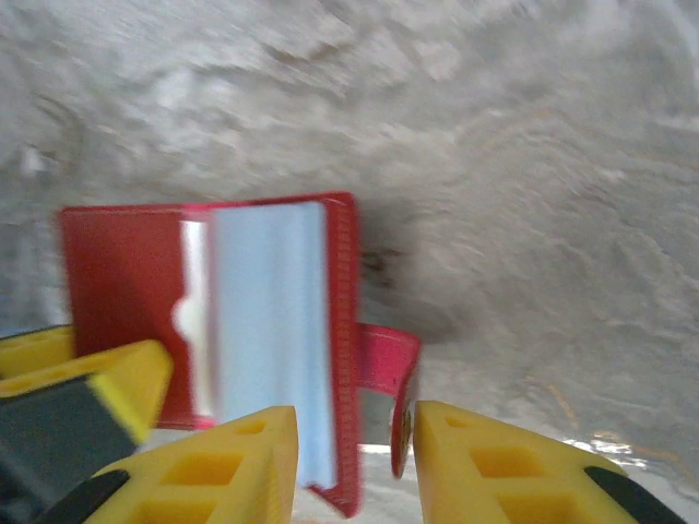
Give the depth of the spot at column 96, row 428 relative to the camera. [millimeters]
Estimated at 152 millimeters.

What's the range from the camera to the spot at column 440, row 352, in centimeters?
Roughly 14.4 centimeters from the viewpoint.

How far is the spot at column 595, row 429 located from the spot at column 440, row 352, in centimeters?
Roughly 4.9 centimeters.

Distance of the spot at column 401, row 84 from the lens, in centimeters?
The camera is 14.2 centimeters from the spot at column 401, row 84.

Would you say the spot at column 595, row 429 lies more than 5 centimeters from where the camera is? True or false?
true

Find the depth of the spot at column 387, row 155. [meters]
It's 0.147 meters away.

